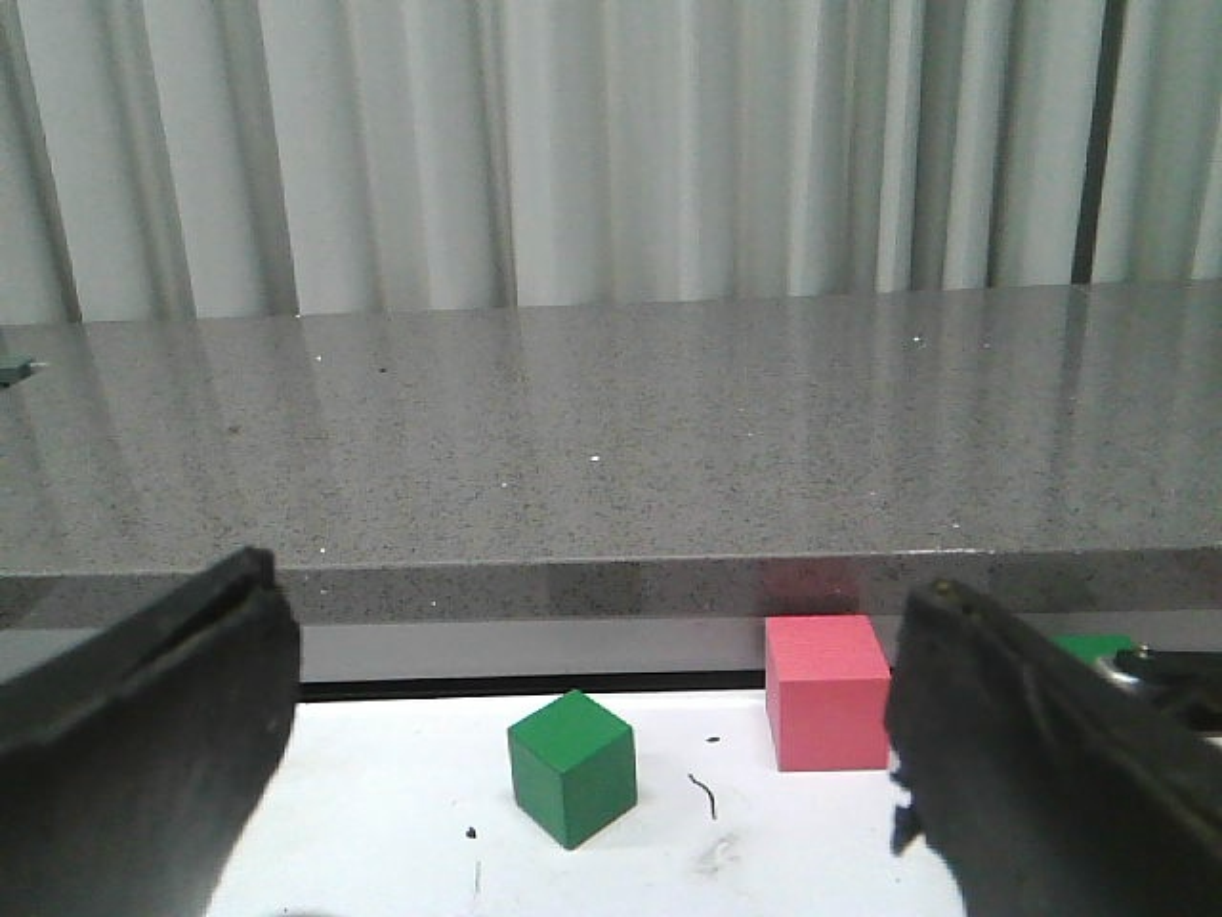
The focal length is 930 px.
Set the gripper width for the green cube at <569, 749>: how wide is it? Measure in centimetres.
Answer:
approximately 7.2cm
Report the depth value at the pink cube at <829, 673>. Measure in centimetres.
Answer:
approximately 50.1cm
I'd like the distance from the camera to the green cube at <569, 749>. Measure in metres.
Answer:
approximately 0.472m
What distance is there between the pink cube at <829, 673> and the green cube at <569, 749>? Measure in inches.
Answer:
approximately 5.6in
